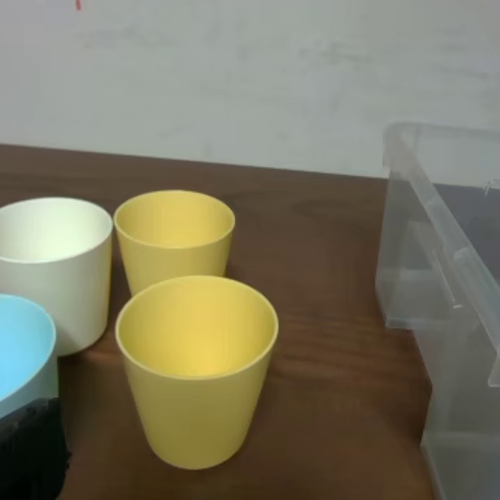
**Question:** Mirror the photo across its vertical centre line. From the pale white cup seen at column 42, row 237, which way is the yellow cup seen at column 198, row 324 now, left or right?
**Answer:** left

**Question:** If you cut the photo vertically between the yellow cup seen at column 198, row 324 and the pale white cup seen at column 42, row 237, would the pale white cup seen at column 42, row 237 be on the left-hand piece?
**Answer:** yes

